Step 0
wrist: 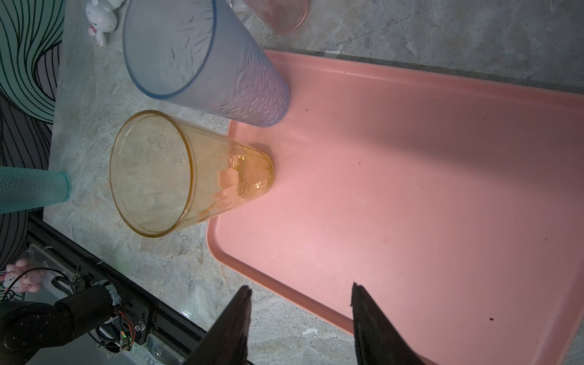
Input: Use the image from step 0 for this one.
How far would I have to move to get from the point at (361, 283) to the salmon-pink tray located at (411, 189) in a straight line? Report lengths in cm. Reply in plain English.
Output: Close to 11.3 cm.
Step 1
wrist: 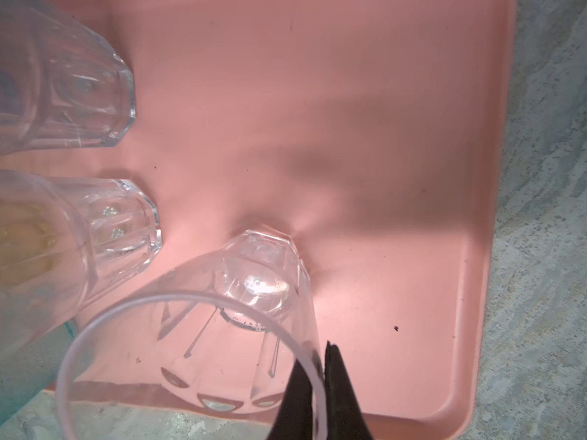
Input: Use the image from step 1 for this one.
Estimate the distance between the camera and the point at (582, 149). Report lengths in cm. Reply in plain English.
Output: It's about 11.3 cm away.
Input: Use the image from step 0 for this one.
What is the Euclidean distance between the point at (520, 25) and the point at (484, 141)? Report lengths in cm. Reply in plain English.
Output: approx 10.1 cm
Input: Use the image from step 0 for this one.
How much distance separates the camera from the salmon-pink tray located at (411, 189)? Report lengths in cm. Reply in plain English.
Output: It's about 21.5 cm away.
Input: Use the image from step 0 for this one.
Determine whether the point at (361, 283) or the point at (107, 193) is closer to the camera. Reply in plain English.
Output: The point at (361, 283).
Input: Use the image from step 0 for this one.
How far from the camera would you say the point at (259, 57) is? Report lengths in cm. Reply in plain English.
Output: Around 17.7 cm.
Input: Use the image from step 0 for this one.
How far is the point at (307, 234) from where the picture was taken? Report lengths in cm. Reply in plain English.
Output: About 25.3 cm from the camera.
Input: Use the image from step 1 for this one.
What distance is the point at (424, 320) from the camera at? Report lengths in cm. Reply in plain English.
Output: 14.8 cm, roughly.
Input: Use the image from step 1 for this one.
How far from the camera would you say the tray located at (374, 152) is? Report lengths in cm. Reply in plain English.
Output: Depth: 13.7 cm.
